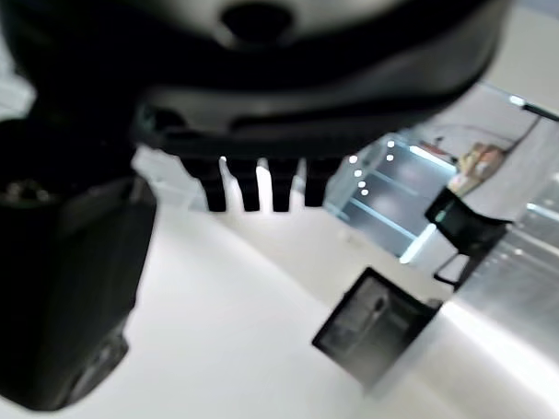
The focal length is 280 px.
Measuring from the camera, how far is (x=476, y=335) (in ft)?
1.08

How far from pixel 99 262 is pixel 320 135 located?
0.06 meters

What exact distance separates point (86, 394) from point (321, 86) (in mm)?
113

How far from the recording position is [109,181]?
59 millimetres

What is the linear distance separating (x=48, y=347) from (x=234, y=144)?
66 millimetres

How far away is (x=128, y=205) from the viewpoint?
0.07 m

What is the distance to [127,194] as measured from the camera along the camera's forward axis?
0.06 meters

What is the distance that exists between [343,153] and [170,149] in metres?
0.04

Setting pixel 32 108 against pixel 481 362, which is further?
pixel 481 362

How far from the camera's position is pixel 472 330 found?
0.35 metres

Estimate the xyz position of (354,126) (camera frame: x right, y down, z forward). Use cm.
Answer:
(1.6, -1.7, 5.9)

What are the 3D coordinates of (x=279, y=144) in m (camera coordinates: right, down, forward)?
(0.000, -0.015, 0.065)

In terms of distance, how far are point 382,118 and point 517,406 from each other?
0.27m

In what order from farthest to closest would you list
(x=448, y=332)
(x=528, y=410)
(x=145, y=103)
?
1. (x=448, y=332)
2. (x=528, y=410)
3. (x=145, y=103)

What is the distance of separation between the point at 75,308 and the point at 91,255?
15mm

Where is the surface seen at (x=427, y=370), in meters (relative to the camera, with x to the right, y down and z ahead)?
(0.216, 0.235, 0.398)

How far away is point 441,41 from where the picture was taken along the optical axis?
0.149 ft

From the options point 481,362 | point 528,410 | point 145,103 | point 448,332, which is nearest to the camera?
point 145,103

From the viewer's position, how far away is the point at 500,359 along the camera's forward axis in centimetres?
25.5

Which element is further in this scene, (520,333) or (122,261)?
(520,333)

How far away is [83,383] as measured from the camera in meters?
0.08

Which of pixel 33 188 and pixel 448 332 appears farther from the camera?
pixel 448 332

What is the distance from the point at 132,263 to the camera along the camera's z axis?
7.4 centimetres
